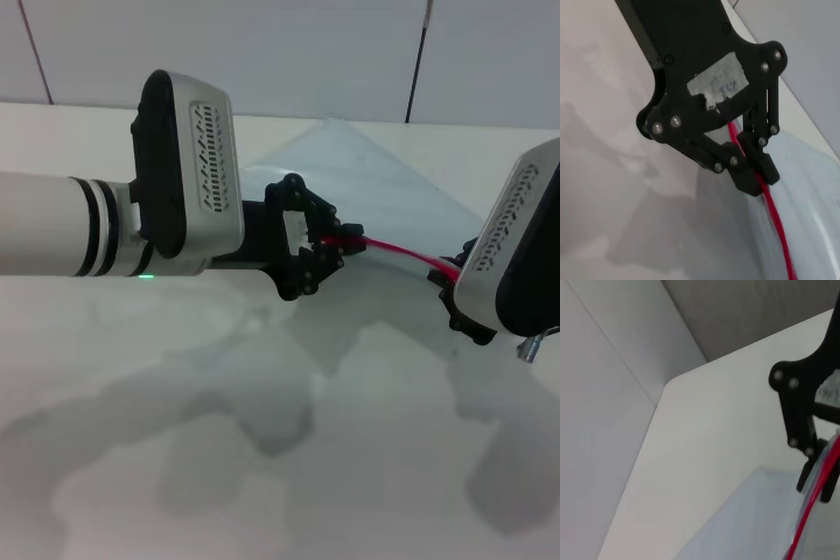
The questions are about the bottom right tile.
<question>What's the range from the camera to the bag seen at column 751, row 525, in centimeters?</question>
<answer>approx. 38.1 cm</answer>
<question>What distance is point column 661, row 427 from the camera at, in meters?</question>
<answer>approx. 0.639 m</answer>
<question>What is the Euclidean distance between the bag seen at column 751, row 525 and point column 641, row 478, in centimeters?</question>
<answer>approx. 22.5 cm</answer>
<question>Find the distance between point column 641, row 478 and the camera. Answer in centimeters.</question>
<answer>approx. 55.2 cm</answer>
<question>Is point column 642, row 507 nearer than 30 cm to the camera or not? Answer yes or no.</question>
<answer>no</answer>
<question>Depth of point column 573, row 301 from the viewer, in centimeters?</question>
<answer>approx. 55.4 cm</answer>
